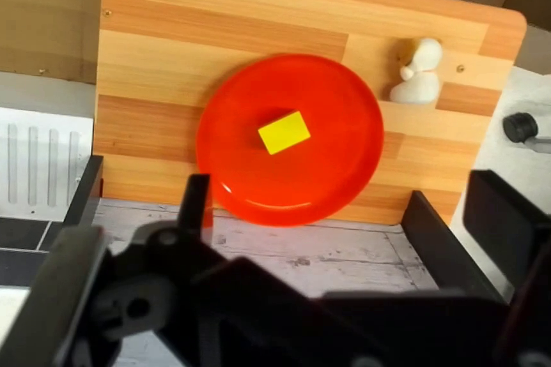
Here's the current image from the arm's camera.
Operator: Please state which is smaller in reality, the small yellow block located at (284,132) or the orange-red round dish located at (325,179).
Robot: the small yellow block
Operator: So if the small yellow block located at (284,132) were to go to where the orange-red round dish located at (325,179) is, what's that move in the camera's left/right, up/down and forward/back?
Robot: right 45mm; down 48mm; forward 46mm
